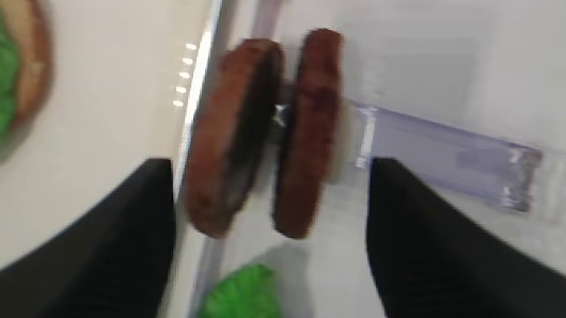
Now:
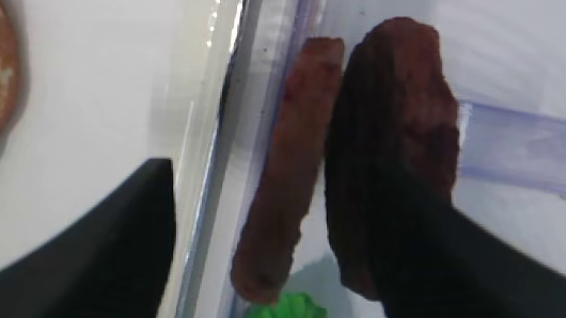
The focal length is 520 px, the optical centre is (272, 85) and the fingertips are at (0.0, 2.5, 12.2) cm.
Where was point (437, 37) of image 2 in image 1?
[339, 38]
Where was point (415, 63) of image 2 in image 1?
[317, 50]
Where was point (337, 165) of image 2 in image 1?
[290, 153]
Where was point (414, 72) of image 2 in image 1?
[314, 55]
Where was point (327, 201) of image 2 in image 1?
[278, 178]
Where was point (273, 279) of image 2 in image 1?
[213, 199]
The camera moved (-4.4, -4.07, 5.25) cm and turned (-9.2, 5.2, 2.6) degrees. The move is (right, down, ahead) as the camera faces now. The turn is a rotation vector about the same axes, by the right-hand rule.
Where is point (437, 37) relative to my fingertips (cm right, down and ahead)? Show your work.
Same point in image 1: (339, 38)
Lens distortion: small
Corrected for the turn = (339, 38) rotated by (9.2, -5.2, -2.6) degrees = (288, -50)
Shift in x = 288 - 437 = -149 px
Pixels from centre = 288 - 272 = 16 px
Depth = (focal length * move right - pixels from centre * move ahead) / shift = (520 * (-4.4) - 16 * 5.25) / (-149) = (-2288 - 84) / (-149) = -2372 / (-149) = 15.9 cm
Right of the camera = (x - centre x) * depth / focal length = (437 - 272) * 15.9 / 520 = 5.0 cm
Down from the camera = (y - centre y) * depth / focal length = (37 - 85) * 15.9 / 520 = -1.5 cm
From the fingertips = (right, down, depth) - fingertips = (5.0, -1.5, 15.9) - (0.0, 2.5, 12.2) = (5.0, -4.0, 3.7) cm
Between the fingers? no
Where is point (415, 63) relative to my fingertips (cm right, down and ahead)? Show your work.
Same point in image 1: (317, 50)
Lens distortion: small
Corrected for the turn = (317, 50) rotated by (9.2, -5.2, -2.6) degrees = (267, -36)
Shift in x = 267 - 415 = -148 px
Pixels from centre = 267 - 272 = -5 px
Depth = (focal length * move right - pixels from centre * move ahead) / shift = (520 * (-4.4) - (-5) * 5.25) / (-148) = (-2288 - (-26.25)) / (-148) = -2261.75 / (-148) = 15.3 cm
Right of the camera = (x - centre x) * depth / focal length = (415 - 272) * 15.3 / 520 = 4.2 cm
Down from the camera = (y - centre y) * depth / focal length = (63 - 85) * 15.3 / 520 = -0.6 cm
From the fingertips = (right, down, depth) - fingertips = (4.2, -0.6, 15.3) - (0.0, 2.5, 12.2) = (4.2, -3.1, 3.1) cm
Between the fingers? no
